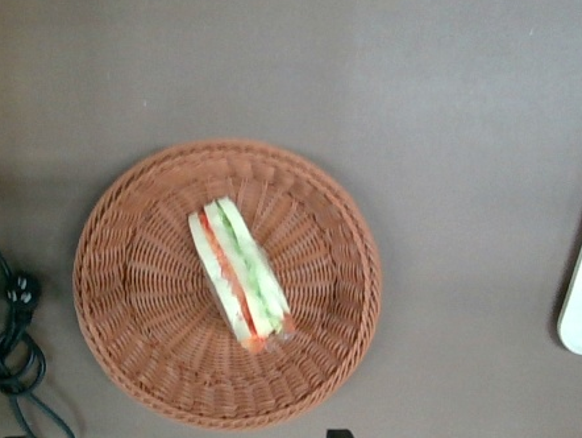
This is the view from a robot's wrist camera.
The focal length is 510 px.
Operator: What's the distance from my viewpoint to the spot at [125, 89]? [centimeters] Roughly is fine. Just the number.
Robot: 49
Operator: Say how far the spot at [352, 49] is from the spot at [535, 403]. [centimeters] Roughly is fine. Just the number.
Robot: 43
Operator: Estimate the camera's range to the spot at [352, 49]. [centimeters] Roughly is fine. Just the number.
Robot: 50
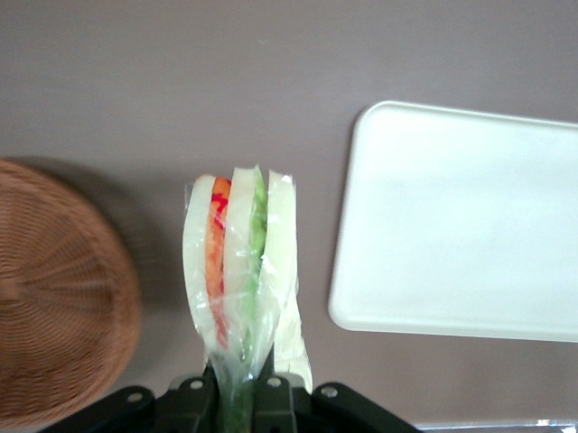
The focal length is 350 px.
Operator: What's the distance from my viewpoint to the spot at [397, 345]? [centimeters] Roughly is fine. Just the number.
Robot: 44
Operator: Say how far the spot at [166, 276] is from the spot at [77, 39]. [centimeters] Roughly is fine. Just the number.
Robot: 25
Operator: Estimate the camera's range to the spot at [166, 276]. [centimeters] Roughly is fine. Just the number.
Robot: 40
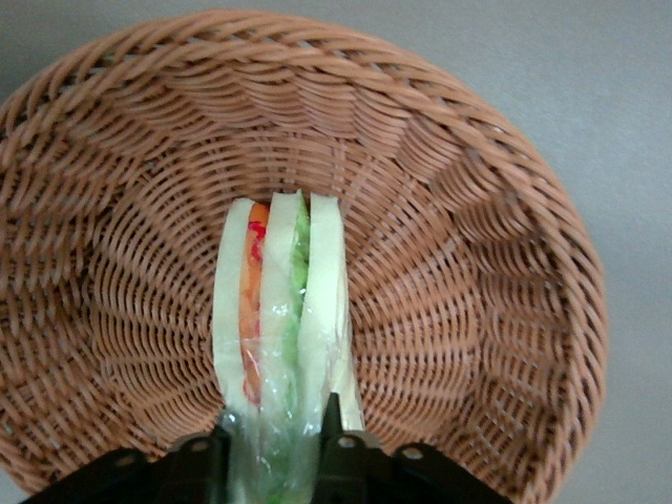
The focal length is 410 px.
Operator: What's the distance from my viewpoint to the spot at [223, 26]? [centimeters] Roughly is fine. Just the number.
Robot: 14
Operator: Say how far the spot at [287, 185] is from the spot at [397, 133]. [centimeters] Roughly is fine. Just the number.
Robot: 6
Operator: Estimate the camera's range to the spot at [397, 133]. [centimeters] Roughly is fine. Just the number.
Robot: 16
